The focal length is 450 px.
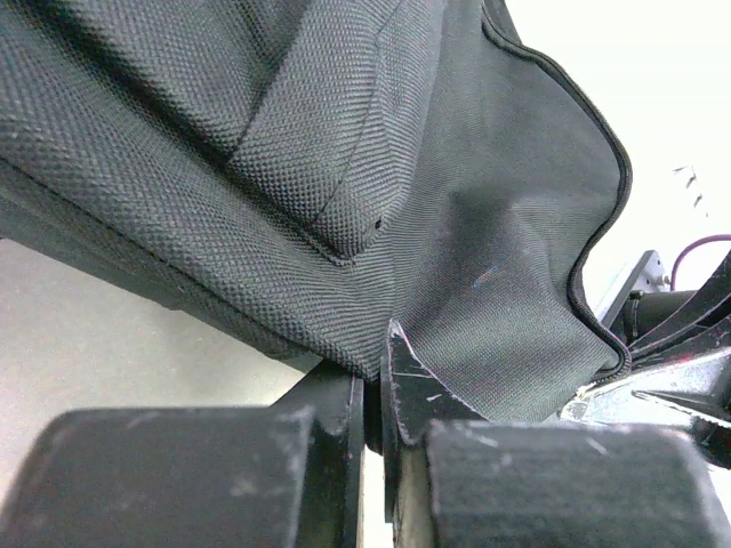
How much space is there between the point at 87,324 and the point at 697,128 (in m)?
0.684

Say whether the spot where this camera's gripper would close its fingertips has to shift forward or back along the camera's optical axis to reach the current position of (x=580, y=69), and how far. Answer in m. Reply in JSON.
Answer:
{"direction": "forward", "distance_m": 0.270}

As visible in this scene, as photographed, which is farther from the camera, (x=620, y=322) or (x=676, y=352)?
(x=620, y=322)

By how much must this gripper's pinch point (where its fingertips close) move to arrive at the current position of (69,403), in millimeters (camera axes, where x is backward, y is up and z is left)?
(-5, -26, 107)

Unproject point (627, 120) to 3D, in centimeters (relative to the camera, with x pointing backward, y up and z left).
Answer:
(-48.4, 16.9, -28.1)

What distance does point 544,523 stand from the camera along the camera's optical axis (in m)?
0.029

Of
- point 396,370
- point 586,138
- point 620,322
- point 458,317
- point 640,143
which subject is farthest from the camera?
point 640,143

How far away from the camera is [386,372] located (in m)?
0.098

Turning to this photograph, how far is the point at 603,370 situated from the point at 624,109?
0.389 m

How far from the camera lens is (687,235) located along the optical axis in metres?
0.562

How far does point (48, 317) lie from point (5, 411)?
32 millimetres

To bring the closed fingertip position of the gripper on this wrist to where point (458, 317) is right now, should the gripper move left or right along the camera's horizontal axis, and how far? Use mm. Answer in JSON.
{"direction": "right", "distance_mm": 36}

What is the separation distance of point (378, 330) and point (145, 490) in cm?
9.0

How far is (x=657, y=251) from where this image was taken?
47.8 cm

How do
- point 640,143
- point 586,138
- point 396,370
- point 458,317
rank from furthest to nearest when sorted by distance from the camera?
point 640,143 → point 586,138 → point 458,317 → point 396,370

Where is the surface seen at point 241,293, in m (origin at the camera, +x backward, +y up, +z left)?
(-0.098, -0.004, 0.028)

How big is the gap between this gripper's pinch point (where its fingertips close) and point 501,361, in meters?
0.063

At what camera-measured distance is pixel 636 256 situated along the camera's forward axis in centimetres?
46.1

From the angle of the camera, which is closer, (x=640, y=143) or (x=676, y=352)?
(x=676, y=352)

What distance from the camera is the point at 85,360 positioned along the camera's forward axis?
0.521 feet

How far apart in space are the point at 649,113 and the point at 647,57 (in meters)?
0.062

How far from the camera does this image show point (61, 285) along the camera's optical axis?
156mm

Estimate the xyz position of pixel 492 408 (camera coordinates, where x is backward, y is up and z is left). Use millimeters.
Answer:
(-163, -49, -45)

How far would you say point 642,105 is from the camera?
509 millimetres

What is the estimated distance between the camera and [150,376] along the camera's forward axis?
0.171 metres

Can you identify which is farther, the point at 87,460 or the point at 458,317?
the point at 458,317
